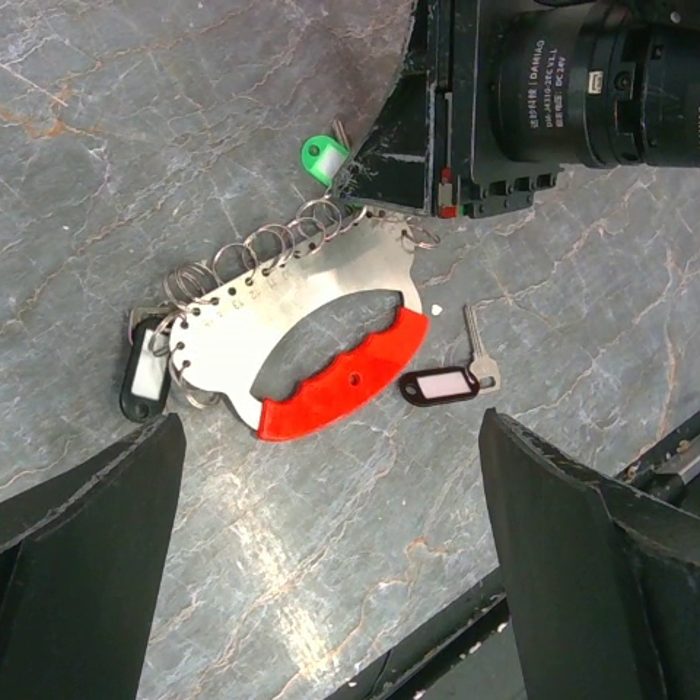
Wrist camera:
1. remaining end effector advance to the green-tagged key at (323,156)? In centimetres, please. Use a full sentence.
The remaining forward travel before the fingers are even with the green-tagged key at (323,156) is 21.4cm.
